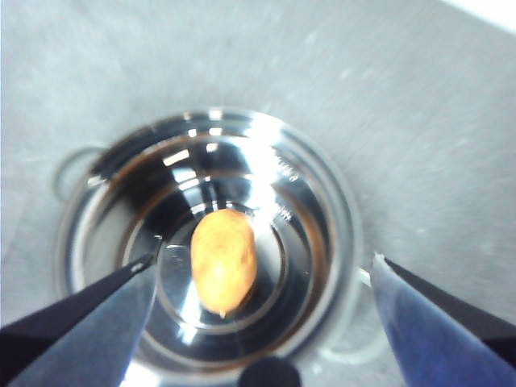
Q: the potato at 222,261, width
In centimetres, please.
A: Somewhere near 6 cm.
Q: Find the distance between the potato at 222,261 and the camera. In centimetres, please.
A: Depth: 30 cm.
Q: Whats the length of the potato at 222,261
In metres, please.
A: My estimate is 0.09 m.
